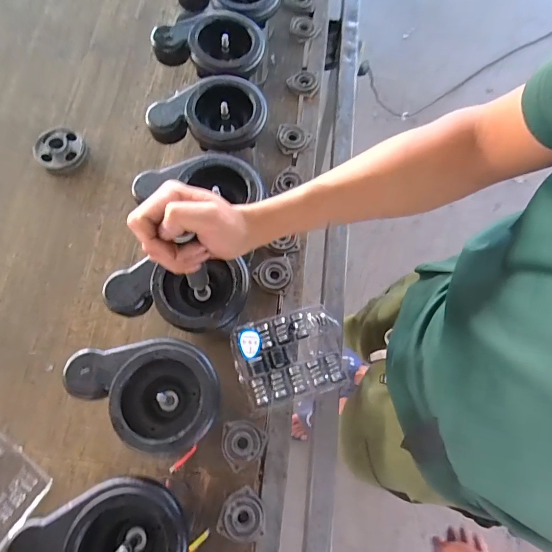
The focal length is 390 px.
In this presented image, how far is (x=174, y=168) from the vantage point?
52.7 cm

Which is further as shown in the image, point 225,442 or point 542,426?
point 225,442

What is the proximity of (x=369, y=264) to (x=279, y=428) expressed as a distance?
1.036m

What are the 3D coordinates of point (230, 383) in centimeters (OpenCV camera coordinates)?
(-7.3, 17.4, 62.5)

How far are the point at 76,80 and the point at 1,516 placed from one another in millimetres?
809

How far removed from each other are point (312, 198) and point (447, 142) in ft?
0.439

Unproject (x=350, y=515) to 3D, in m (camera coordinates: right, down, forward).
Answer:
(0.254, 0.819, 1.324)

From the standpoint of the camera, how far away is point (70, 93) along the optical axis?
2.706 feet

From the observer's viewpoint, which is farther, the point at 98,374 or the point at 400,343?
the point at 400,343

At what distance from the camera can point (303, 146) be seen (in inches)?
30.45

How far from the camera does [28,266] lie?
664 mm

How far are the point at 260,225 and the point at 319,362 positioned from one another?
312mm

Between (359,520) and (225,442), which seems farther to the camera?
(359,520)

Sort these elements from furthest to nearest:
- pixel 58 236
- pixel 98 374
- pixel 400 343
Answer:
pixel 58 236
pixel 400 343
pixel 98 374

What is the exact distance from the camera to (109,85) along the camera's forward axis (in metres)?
0.830

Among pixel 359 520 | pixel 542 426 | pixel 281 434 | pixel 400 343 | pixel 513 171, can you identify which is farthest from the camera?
pixel 359 520

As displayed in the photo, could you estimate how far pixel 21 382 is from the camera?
0.599 metres

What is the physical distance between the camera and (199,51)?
59.3cm

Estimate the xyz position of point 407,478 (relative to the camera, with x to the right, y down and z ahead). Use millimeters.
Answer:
(185, 286, 545)

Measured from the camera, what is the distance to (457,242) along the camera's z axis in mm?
1419

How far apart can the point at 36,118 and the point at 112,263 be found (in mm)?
382

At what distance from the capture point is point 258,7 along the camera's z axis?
649 millimetres

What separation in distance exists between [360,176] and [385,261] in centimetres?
118.1
